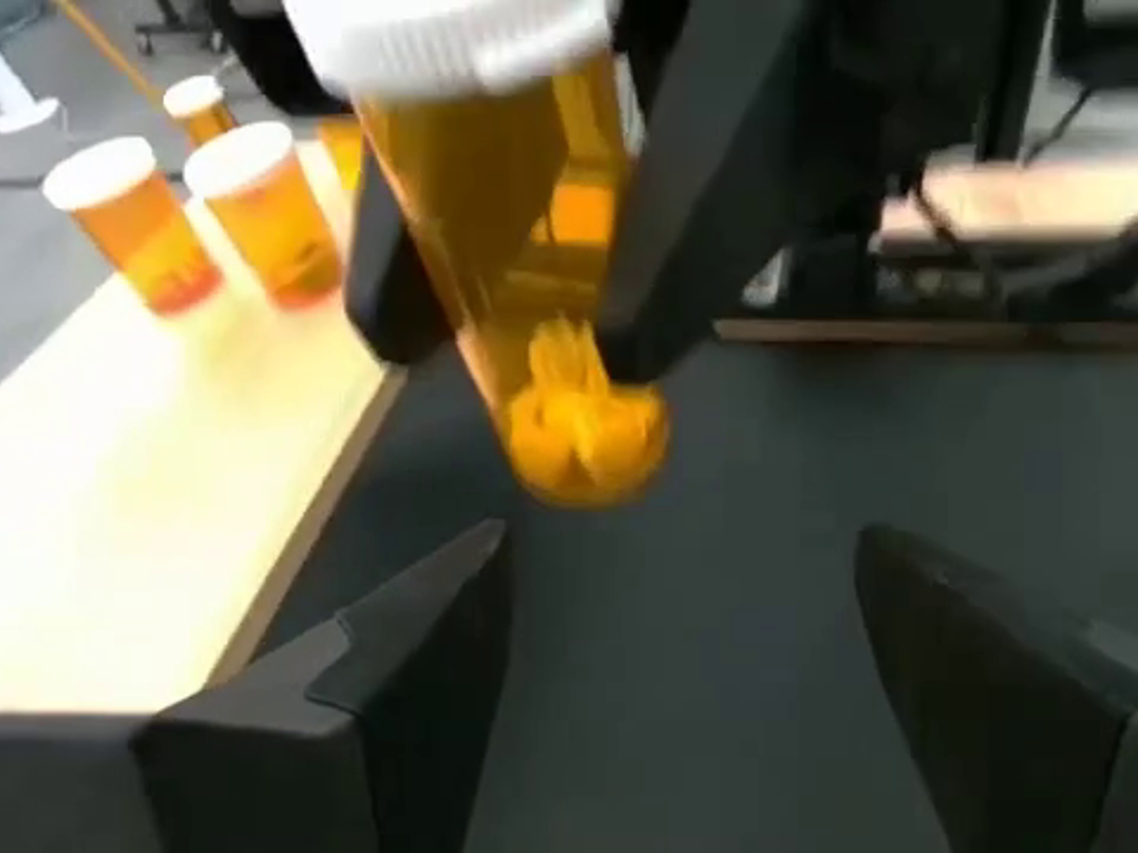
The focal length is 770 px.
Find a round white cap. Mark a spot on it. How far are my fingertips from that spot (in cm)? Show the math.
Where the fingertips would meet: pixel (684, 569), depth ~ 11.0 cm
Round white cap: pixel (110, 167), depth ~ 33.0 cm
Forward = object depth - fingertip depth = 33.0 - 11.0 = 22.0 cm
Right of the fingertips ~ -22.8 cm
Down from the fingertips ~ -13.5 cm
Total distance = sqrt(forward**2 + right**2 + down**2) = sqrt(22.0**2 + (-22.8)**2 + (-13.5)**2) = 34.4 cm
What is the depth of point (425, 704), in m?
0.07
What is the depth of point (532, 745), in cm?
34.6
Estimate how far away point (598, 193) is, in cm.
7.5
